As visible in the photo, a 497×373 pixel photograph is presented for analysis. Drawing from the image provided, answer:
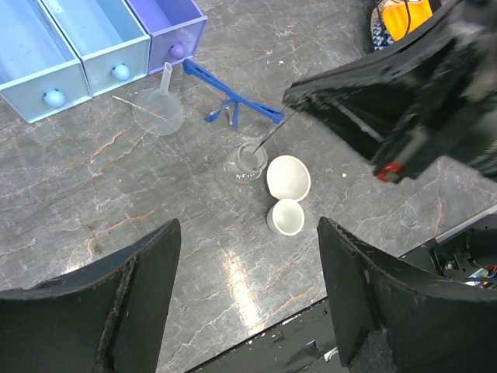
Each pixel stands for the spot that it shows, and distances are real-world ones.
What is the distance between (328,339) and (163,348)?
8.37 inches

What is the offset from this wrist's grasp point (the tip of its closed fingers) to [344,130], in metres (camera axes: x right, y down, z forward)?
(0.066, -0.058, 0.063)

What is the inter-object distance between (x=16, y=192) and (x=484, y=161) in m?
0.400

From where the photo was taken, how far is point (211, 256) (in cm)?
37.2

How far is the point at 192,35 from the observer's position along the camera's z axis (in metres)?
0.370

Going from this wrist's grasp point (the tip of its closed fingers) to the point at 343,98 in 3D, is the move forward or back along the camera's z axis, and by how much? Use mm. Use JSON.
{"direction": "forward", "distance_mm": 47}

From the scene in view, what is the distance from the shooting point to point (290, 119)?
46.0cm

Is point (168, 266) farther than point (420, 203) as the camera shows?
No

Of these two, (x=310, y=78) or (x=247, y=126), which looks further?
(x=247, y=126)

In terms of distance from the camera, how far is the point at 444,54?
140 mm

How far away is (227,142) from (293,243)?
6.47 inches

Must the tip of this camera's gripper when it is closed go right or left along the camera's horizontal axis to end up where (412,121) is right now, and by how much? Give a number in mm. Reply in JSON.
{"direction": "right", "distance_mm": 90}

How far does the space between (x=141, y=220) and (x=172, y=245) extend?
9.36 inches

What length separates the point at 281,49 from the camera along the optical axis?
483 mm

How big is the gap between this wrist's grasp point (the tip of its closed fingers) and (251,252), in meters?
0.250

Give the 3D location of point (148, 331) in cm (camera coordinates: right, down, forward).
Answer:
(-3.6, 4.9, 10.2)

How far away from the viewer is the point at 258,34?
18.63 inches

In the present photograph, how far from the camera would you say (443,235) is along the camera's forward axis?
1.720 feet

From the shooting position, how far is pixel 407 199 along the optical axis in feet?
1.677

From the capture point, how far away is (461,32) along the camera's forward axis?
5.02 inches

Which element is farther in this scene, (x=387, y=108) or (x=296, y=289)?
(x=296, y=289)

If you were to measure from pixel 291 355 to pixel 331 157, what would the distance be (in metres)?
0.282

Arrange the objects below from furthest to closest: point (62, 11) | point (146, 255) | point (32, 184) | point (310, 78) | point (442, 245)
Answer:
1. point (442, 245)
2. point (62, 11)
3. point (32, 184)
4. point (310, 78)
5. point (146, 255)

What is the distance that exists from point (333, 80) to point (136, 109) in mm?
271

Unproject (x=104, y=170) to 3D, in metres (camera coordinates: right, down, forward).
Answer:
(-0.171, -0.020, 0.349)

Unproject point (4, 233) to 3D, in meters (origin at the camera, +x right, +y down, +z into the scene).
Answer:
(-0.249, 0.046, 0.302)

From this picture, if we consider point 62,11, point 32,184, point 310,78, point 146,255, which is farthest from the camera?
point 62,11
